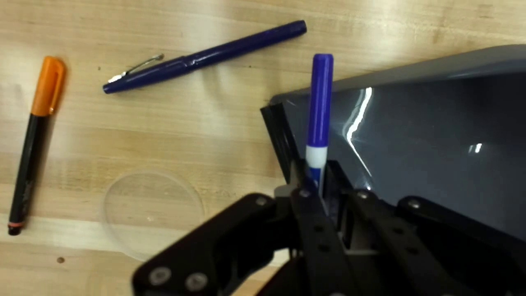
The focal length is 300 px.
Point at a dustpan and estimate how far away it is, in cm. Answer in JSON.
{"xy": [411, 131], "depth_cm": 21.3}
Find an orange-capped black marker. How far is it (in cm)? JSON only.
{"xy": [31, 152], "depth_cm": 21.5}
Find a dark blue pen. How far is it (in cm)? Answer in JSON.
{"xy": [230, 51], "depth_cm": 19.7}
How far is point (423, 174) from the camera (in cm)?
22.3
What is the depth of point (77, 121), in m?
0.217
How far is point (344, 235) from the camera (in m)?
0.132
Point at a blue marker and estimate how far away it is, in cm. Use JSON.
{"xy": [320, 103], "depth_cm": 15.5}
